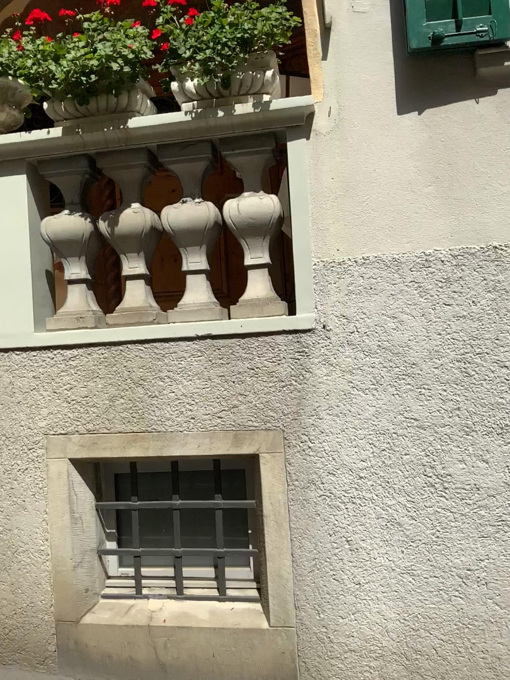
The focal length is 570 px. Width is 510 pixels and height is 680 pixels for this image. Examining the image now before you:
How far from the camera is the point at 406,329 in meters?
2.24

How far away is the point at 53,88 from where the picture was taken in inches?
94.1

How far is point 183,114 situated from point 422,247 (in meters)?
1.12

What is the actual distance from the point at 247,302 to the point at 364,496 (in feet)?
3.07

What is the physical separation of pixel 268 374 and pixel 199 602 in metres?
1.04

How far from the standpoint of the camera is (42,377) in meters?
2.49

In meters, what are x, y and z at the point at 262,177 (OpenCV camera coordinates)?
(0.03, -0.69, 2.45)

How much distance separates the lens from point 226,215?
2396 millimetres

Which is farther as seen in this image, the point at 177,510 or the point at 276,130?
the point at 177,510

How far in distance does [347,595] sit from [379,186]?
5.37 ft

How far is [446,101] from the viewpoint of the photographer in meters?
2.22

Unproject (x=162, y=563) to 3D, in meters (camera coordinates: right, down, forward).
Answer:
(-0.43, 1.02, 2.58)

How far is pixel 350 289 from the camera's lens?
7.50 ft

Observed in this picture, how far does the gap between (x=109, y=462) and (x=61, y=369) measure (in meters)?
0.48

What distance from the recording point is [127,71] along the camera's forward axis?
2307mm

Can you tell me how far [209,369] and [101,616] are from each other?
45.9 inches

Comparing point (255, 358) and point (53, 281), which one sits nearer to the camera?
point (255, 358)

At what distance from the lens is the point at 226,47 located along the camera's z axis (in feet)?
7.48

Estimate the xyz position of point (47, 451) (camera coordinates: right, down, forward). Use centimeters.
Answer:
(-91, 49, 247)

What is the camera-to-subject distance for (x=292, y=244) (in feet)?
7.68
